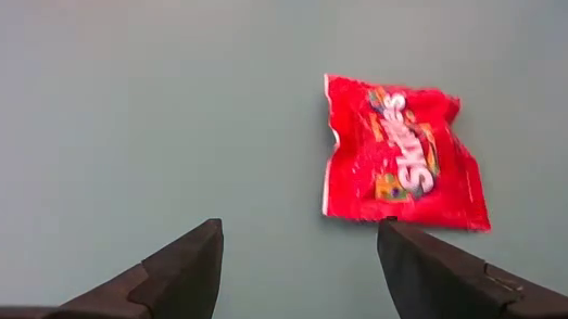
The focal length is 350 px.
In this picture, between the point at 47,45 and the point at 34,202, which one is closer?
the point at 34,202

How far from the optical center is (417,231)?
0.095 m

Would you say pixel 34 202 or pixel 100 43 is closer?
pixel 34 202

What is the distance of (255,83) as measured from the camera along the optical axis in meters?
0.190

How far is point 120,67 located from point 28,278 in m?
0.117

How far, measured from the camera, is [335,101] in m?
0.166

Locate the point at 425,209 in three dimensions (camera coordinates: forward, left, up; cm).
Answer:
(14.2, -5.6, -2.0)

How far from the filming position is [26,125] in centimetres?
16.3

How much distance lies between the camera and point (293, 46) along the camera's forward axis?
21.1 cm

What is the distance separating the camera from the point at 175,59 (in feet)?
0.651

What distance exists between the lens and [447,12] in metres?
0.243

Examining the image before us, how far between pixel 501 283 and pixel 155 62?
18.9cm

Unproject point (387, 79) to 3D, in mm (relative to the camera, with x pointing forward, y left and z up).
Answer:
(198, -57, 44)

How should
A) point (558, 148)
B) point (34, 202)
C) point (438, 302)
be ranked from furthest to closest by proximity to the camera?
point (558, 148), point (34, 202), point (438, 302)

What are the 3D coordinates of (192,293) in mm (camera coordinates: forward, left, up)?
(76, 20, -30)

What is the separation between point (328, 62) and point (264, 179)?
0.291 feet

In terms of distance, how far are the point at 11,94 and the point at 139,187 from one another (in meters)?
0.095

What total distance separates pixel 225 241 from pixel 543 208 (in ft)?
0.443

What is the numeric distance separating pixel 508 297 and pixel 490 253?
9.0 cm

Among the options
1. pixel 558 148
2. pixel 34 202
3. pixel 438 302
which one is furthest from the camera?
pixel 558 148

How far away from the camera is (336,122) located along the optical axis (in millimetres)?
160

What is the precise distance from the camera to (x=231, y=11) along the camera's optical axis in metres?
0.230
